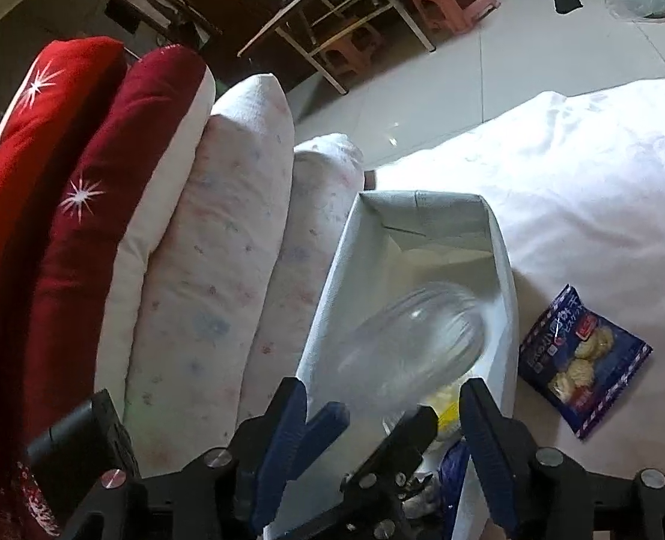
[request] pixel [423, 117] vs pixel [196, 264], which is further away
A: pixel [196, 264]
B: pixel [423, 117]
[reply] B
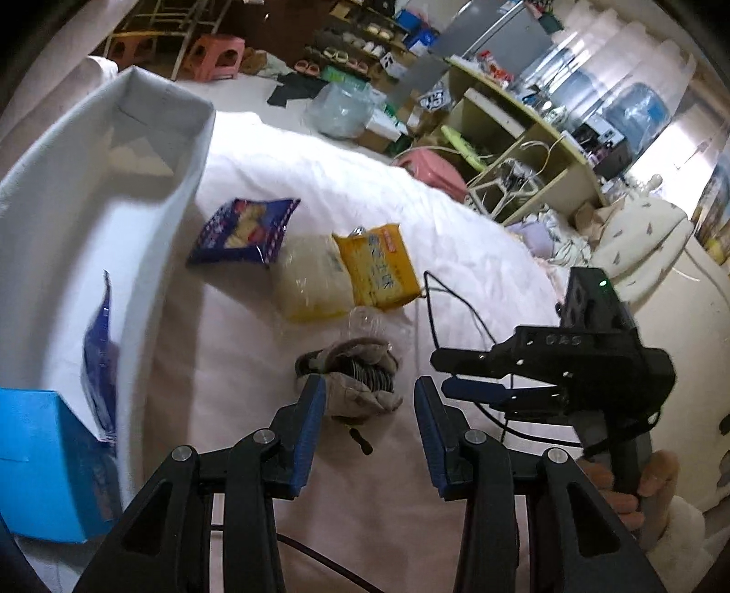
[request] pixel [502, 459] vs pixel [267, 94], which is further away
A: pixel [502, 459]
B: pixel [267, 94]
[reply] B
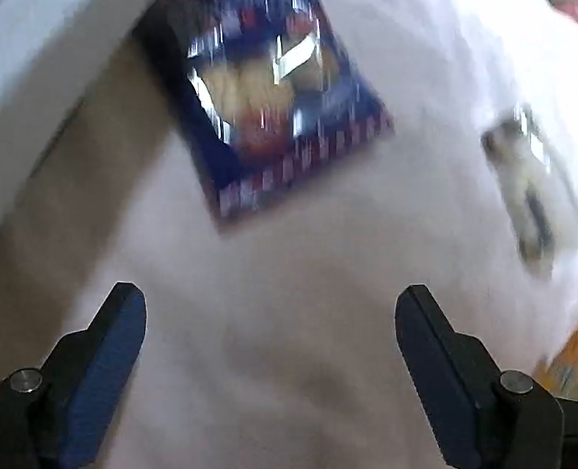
[request] pixel [280, 46] vs pixel [108, 448], which is further away
A: pixel [280, 46]
B: pixel [108, 448]
[reply] A
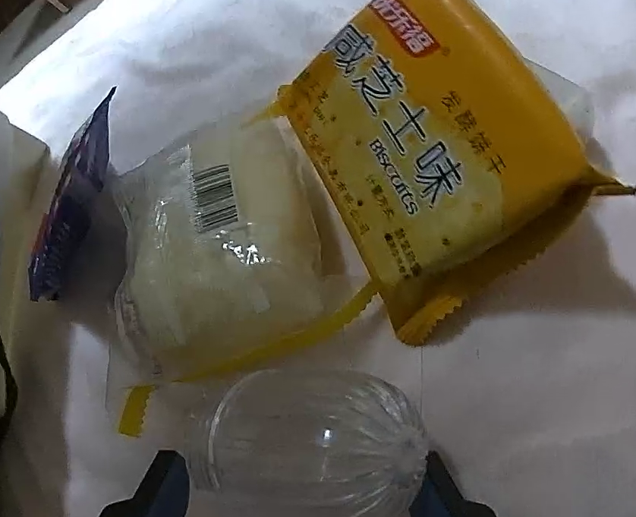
[request] pixel [124, 376] vs pixel [462, 148], which is further away
A: pixel [462, 148]
B: pixel [124, 376]
[reply] B
